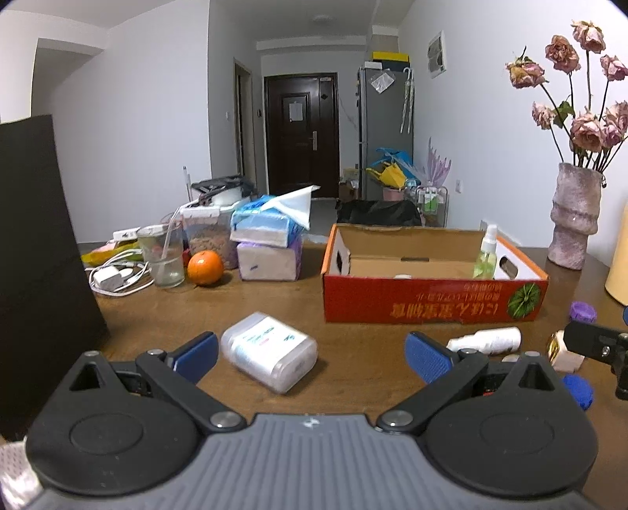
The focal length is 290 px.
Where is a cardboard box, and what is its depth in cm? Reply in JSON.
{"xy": [373, 261], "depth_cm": 56.0}
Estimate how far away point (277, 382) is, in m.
0.26
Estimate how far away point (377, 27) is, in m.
2.73
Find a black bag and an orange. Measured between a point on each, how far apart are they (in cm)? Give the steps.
Black bag: at (380, 213), depth ≈ 156.8 cm
Orange: at (206, 268), depth ≈ 46.7 cm
Gap in the image plane ≈ 61.3 cm
Depth gap = 156.8 - 46.7 = 110.1 cm
Total distance = √(gap in the image plane² + depth gap²) = √(61.3² + 110.1²) = 126.0 cm
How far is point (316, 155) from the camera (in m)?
4.50
